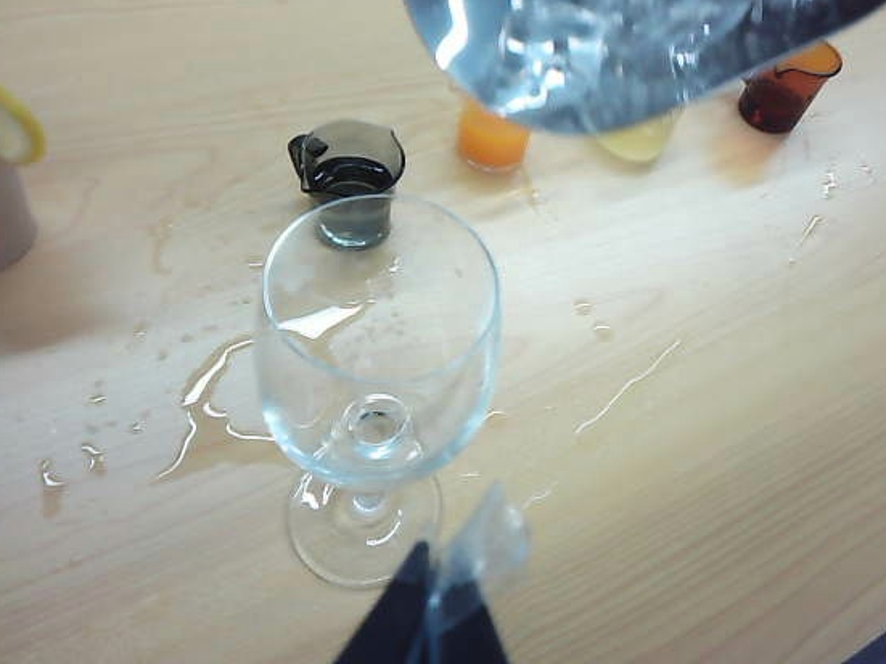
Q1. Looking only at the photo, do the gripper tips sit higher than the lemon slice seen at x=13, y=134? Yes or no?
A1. no

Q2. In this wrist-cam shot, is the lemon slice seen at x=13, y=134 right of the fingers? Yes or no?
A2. no

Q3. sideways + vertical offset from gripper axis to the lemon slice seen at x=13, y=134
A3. left: 22.0 centimeters, down: 2.5 centimeters

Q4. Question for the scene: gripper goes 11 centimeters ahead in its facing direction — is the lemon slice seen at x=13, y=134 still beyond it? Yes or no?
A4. yes

